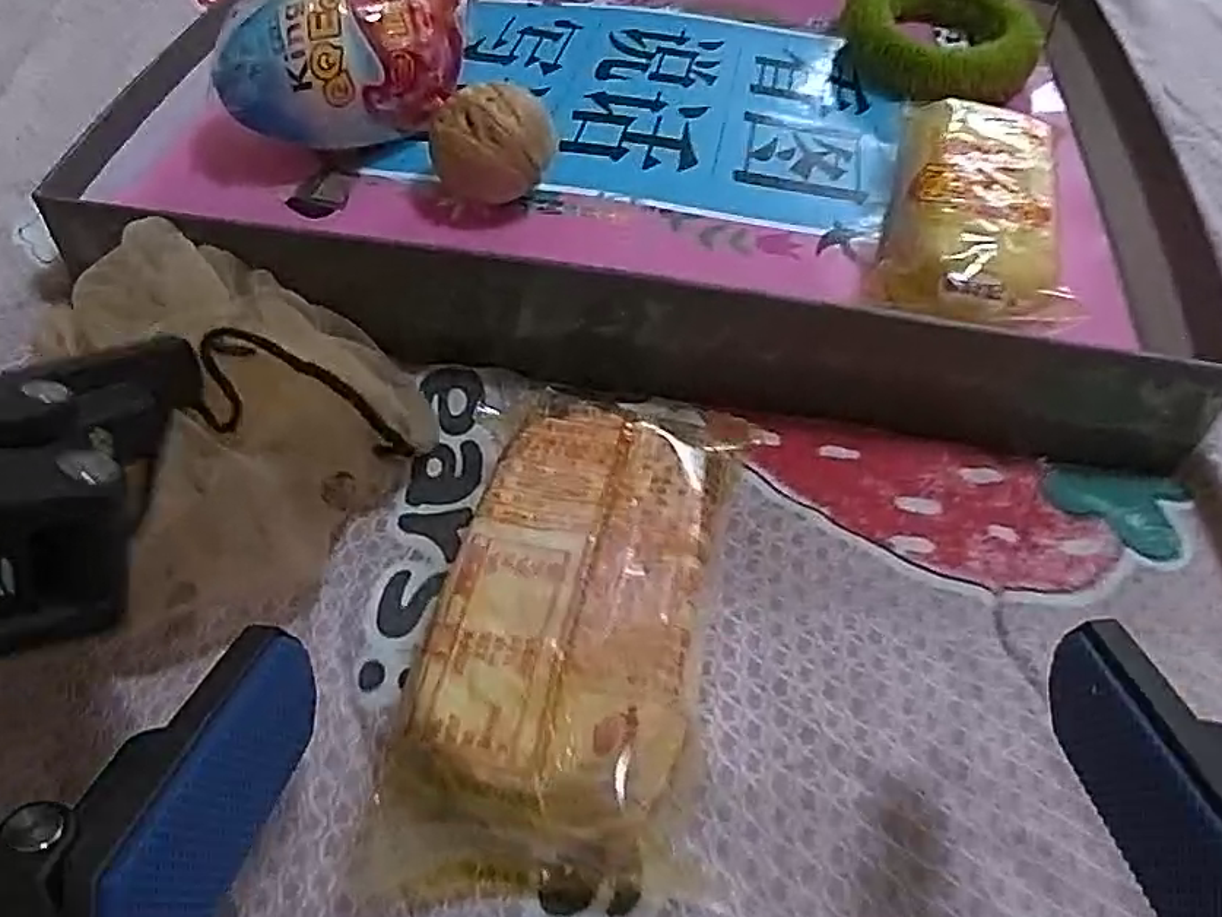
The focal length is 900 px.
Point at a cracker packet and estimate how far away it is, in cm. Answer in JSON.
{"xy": [538, 758], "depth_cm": 11.2}
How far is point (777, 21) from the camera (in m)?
0.315
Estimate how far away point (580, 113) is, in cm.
26.4
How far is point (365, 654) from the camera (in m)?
0.146
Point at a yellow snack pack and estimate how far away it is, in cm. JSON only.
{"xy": [968, 238], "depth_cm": 19.5}
